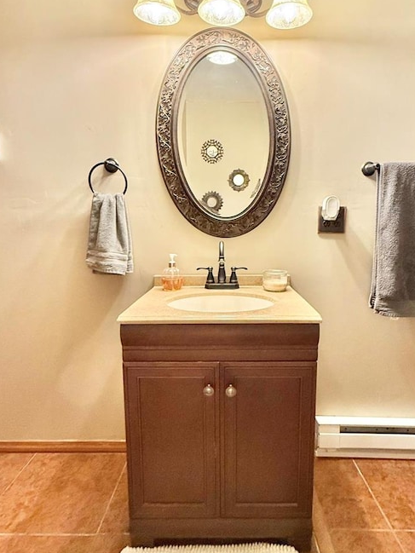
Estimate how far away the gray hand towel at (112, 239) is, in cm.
143.4
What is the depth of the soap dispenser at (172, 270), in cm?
148.4
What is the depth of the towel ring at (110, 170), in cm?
149.2
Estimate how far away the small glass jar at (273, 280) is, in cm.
144.2
